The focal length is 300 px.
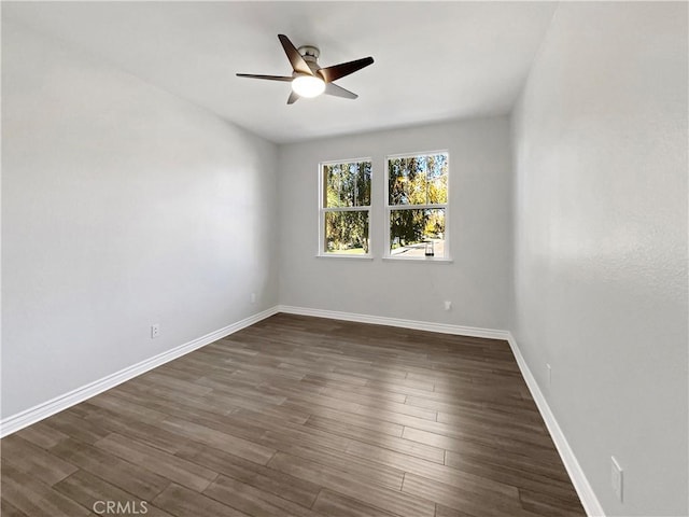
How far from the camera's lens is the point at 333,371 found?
2.82 m

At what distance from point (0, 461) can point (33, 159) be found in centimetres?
188

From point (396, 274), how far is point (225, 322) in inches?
93.1

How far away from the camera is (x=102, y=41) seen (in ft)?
7.22

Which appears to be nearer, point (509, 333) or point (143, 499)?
point (143, 499)

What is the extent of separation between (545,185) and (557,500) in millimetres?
1830

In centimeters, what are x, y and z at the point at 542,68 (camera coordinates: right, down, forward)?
(144, -139, 218)

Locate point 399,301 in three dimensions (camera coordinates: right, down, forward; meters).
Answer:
(0.77, 0.59, 4.14)

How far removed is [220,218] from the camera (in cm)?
372

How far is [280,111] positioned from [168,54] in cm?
128

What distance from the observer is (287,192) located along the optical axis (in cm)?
475

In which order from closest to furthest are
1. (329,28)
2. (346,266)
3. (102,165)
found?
(329,28) → (102,165) → (346,266)

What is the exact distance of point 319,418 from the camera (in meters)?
2.10

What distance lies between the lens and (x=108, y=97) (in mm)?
2469

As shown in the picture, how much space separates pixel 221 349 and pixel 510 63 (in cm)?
392

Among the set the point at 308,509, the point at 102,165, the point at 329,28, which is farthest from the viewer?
the point at 102,165

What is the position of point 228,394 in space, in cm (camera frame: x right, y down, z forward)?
(-94, 111, 242)

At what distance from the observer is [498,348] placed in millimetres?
3354

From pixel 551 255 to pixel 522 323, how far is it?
3.76 feet

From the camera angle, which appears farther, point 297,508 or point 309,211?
point 309,211

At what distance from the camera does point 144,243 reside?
282cm

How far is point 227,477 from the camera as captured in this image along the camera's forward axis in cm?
158

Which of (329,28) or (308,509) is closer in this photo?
(308,509)
